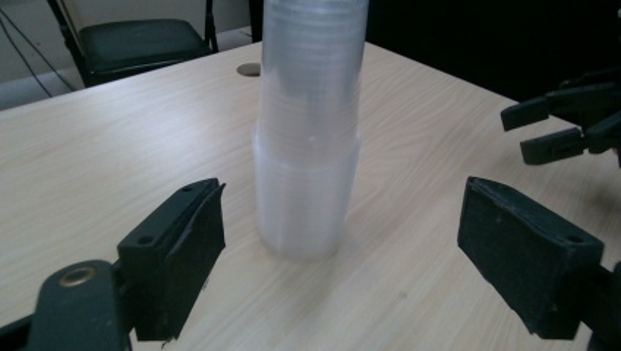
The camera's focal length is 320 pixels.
Compute the depth of the spot at (579,247) in camera coordinates.
6.1 centimetres
Report the depth value at the spot at (491,323).
22.3 centimetres
Tell me how far it is between the spot at (196,271) and the spot at (163,62).
110.2 centimetres
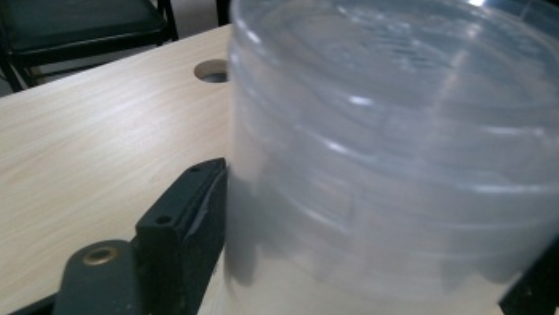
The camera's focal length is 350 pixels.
Compute the depth of the spot at (123,201) in camera coordinates.
25.1 centimetres
Report the depth value at the spot at (19,295).
20.1 centimetres
Tell me how far it is between the spot at (32,264) and the spot at (19,295).
1.8 centimetres
